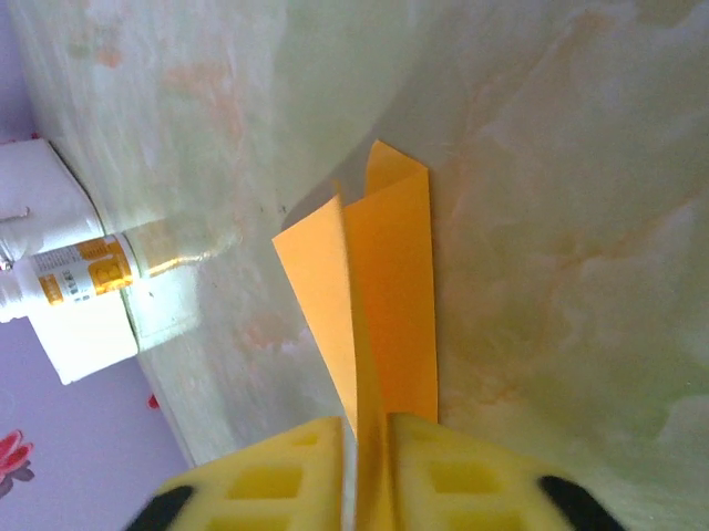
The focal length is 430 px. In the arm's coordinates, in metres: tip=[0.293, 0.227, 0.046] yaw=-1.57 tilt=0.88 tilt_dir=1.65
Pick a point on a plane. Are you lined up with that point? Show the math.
Plane: at (388, 278)
Where the gripper would land if it went straight down: (466, 364)
Error right in the image ≈ -0.019 m
Error up in the image ≈ 0.022 m
Image right, in the arm's axes = (cos(yaw), sin(yaw)) = (cos(-1.57), sin(-1.57)) = (0.001, -1.000)
Image up, in the arm's axes = (-sin(yaw), cos(yaw)) = (1.000, 0.001)
Move = error right × image right + error up × image up = -0.019 × (0.001, -1.000) + 0.022 × (1.000, 0.001) = (0.022, 0.019) m
Target = tip + move = (0.293, 0.227) + (0.022, 0.019) = (0.315, 0.246) m
Distance to move = √(0.022² + 0.019²) = 0.029 m
Lined up (within 0.02 m)? 0.029 ≥ 0.02, so no
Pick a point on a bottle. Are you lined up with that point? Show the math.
Bottle: at (78, 271)
Where the gripper would land if it went straight down: (466, 364)
Error right in the image ≈ -0.345 m
Error up in the image ≈ -0.092 m, ignoring height (the point only appears above the landing spot because of the viewpoint)
Image right, in the arm's axes = (cos(yaw), sin(yaw)) = (cos(-1.57), sin(-1.57)) = (0.001, -1.000)
Image up, in the arm's axes = (-sin(yaw), cos(yaw)) = (1.000, 0.001)
Move = error right × image right + error up × image up = -0.345 × (0.001, -1.000) + (-0.092) × (1.000, 0.001) = (-0.092, 0.345) m
Target = tip + move = (0.293, 0.227) + (-0.092, 0.345) = (0.201, 0.572) m
Distance to move = √((-0.092)² + 0.345²) = 0.357 m
Lined up (within 0.02 m)? 0.357 ≥ 0.02, so no
